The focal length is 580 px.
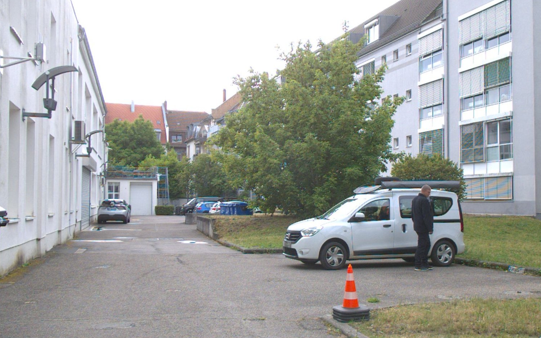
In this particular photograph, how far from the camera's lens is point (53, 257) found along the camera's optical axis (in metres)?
16.1

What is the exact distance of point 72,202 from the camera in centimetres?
2394

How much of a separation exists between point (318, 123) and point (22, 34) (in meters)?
13.3

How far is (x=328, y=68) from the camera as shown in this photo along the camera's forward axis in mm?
25481

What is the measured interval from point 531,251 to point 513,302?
1047 centimetres

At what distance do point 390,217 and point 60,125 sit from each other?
11767 mm

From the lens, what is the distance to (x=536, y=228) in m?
25.2

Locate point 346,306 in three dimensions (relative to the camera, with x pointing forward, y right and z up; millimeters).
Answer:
(8175, 1073, -1849)

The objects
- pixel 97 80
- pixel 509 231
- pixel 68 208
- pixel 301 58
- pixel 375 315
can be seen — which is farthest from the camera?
pixel 97 80

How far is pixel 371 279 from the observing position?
11133 mm

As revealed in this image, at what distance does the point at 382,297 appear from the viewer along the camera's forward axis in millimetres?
8742

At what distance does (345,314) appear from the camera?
679 cm

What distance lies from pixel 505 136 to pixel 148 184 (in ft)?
139

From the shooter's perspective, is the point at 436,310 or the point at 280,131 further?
the point at 280,131

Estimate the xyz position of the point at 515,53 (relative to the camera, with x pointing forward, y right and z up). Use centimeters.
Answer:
(3097, 1313, 589)

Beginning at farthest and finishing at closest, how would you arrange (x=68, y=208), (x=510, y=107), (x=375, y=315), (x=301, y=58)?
(x=510, y=107), (x=301, y=58), (x=68, y=208), (x=375, y=315)

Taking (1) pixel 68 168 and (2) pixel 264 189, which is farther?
(2) pixel 264 189

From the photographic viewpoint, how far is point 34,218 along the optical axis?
1451 centimetres

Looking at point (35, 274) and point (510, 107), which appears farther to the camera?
point (510, 107)

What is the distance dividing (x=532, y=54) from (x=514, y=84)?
180 cm

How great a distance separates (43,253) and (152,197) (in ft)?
169

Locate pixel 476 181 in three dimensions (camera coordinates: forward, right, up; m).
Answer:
(33.64, 12.01, -0.69)

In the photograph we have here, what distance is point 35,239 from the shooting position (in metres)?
14.5
